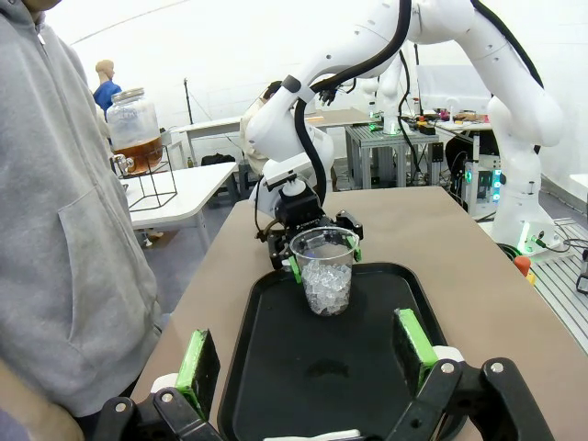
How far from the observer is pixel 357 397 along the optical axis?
33.1 centimetres

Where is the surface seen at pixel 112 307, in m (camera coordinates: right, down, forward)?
(-0.261, 0.115, 0.416)

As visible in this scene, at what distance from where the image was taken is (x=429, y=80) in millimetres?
2108

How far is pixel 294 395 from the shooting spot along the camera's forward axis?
345mm

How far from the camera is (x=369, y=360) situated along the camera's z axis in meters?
0.379

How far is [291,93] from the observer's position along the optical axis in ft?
1.666

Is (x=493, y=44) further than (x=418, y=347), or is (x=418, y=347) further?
(x=493, y=44)

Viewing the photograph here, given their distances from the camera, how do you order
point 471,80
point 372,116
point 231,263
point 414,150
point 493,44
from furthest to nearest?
point 372,116 → point 414,150 → point 471,80 → point 231,263 → point 493,44

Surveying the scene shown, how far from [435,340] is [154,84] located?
3.912 m

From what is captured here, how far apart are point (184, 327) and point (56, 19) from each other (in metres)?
4.757

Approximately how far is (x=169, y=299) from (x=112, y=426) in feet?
6.720

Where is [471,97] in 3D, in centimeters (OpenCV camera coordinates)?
(120.5, -87.9, 194.1)

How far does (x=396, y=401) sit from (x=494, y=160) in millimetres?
2523

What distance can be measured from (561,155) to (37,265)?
334.7 cm

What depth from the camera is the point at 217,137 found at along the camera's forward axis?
3381 millimetres

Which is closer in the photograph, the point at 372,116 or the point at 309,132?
the point at 309,132

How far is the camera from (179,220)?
897 millimetres

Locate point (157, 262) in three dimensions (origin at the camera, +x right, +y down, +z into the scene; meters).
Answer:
(-1.066, 0.277, 2.417)

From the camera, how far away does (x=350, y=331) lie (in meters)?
0.429

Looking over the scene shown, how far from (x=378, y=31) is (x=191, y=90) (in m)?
3.456

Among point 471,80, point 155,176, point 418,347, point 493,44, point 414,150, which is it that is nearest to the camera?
point 418,347

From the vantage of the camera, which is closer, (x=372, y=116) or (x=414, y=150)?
(x=414, y=150)

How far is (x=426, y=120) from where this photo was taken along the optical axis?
2.341 metres
